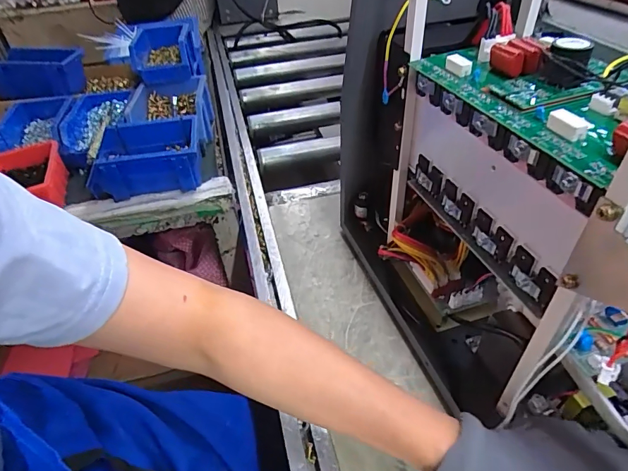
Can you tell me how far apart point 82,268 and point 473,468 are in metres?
0.26

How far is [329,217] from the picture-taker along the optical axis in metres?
0.58

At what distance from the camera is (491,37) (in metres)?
0.33

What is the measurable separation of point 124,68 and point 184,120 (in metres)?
0.38

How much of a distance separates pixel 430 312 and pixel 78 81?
0.76 m

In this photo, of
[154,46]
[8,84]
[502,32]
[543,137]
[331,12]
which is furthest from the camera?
[331,12]

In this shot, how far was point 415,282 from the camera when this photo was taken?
0.47 meters

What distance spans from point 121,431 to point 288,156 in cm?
52.8

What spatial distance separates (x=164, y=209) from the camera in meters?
0.59

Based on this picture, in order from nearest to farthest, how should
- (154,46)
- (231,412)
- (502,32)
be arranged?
(502,32)
(231,412)
(154,46)

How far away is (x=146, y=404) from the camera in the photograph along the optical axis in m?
0.47

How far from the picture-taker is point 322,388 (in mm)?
288

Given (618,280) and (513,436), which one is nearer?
(618,280)

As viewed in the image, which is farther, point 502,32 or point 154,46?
point 154,46

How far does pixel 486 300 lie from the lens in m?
0.43

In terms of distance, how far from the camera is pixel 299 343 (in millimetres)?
306

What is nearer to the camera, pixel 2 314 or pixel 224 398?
pixel 2 314

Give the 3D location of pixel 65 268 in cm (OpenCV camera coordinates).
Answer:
(-13.4, 1.8, 22.3)

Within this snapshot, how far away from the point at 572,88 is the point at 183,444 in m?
0.49

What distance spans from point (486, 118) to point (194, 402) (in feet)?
1.46

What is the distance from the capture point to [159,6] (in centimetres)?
122.1

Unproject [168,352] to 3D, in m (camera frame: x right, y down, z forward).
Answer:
(-0.107, 0.086, 0.303)

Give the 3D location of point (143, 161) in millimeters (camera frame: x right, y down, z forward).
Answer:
(-234, -102, 564)
